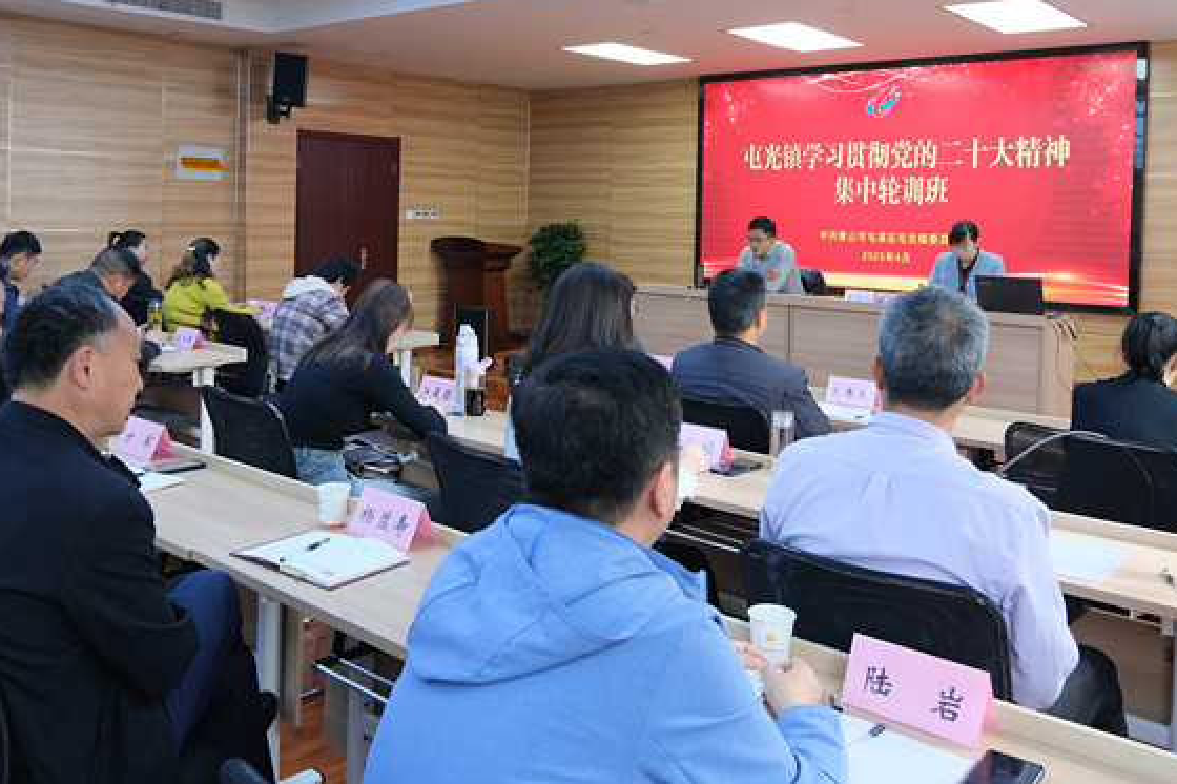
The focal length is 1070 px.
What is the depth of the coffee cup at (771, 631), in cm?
173.2
